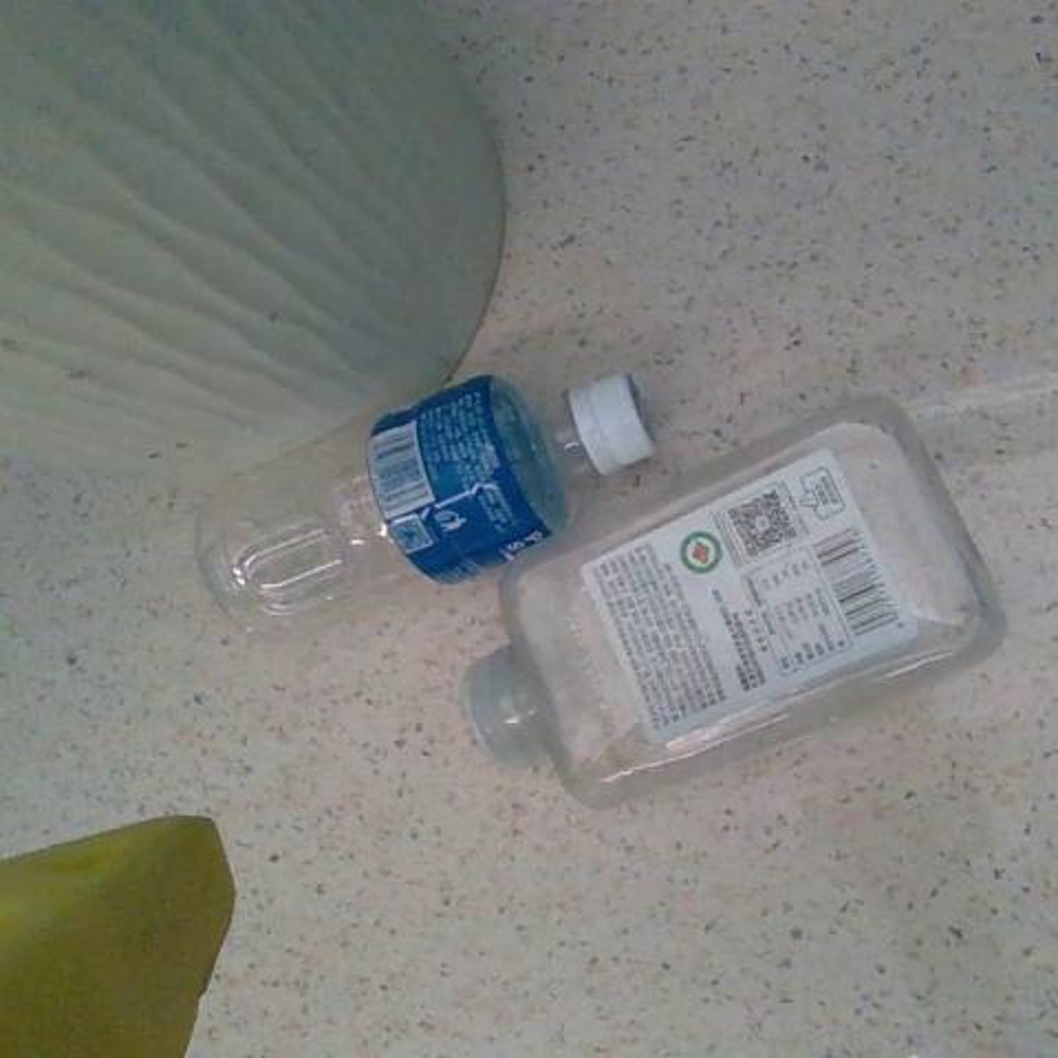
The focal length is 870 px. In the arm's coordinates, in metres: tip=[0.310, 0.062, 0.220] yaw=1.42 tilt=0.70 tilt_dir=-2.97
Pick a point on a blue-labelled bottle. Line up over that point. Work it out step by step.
Blue-labelled bottle: pixel (404, 503)
Spot straight below the gripper: (807, 755)
Offset right in the picture ≈ -0.118 m
Offset up in the picture ≈ 0.081 m
Picture right, in the arm's axes = (cos(yaw), sin(yaw)) = (cos(1.42), sin(1.42)) = (0.150, 0.989)
Picture up, in the arm's axes = (-sin(yaw), cos(yaw)) = (-0.989, 0.150)
Move = offset right × picture right + offset up × picture up = -0.118 × (0.150, 0.989) + 0.081 × (-0.989, 0.150) = (-0.098, -0.105) m
Target = tip + move = (0.310, 0.062) + (-0.098, -0.105) = (0.212, -0.043) m
Length of the move = √((-0.098)² + (-0.105)²) = 0.144 m
Already lined up (within 0.02 m)? 0.144 ≥ 0.02, so no
